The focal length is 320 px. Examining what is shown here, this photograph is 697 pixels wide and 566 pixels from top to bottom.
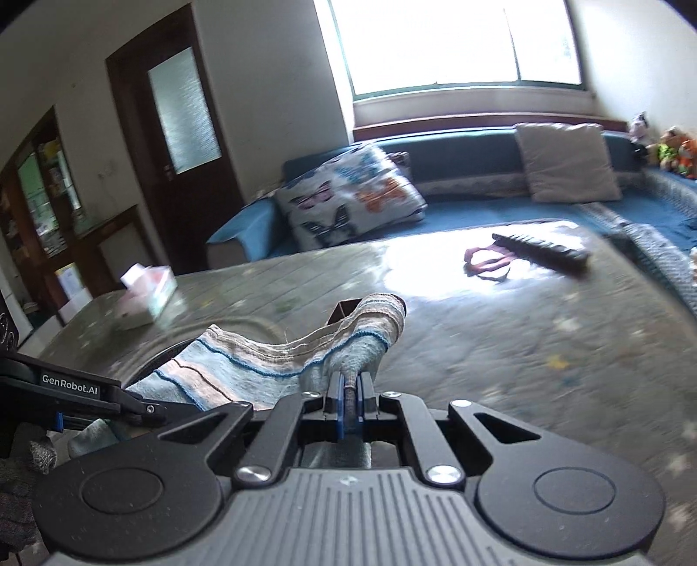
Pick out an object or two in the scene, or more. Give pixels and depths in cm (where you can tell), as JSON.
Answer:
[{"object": "bright window", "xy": [436, 44]}, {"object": "butterfly-print cushion", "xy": [349, 196], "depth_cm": 144.9}, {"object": "tissue box", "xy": [148, 292], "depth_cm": 48.4}, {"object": "blue bench sofa", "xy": [475, 218], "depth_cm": 139.8}, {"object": "plain cream cushion", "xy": [566, 161], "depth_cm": 134.8}, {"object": "quilted grey table cover", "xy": [545, 348], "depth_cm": 27.0}]

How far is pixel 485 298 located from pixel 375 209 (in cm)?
114.2

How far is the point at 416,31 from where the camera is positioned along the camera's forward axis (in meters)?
1.831

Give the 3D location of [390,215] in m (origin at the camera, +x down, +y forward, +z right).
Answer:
(-0.388, 1.427, 0.195)

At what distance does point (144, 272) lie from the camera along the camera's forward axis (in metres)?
0.493

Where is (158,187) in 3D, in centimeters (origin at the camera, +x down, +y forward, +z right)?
(-90.7, 215.8, -151.6)

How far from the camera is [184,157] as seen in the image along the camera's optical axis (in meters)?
2.170

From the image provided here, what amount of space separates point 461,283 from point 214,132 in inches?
80.00

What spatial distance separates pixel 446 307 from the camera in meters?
0.364

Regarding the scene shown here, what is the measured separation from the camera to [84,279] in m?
2.407

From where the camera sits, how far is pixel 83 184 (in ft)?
6.566

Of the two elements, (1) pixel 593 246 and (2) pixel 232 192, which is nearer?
(1) pixel 593 246

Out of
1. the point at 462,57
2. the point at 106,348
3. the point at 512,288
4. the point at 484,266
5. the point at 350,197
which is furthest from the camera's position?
the point at 462,57

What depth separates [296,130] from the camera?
175.2 cm

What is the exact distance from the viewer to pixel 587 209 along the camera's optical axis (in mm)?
1275

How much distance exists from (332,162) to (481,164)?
2.677 feet

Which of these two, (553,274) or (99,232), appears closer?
(553,274)

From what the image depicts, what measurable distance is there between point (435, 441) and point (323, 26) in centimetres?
215.0
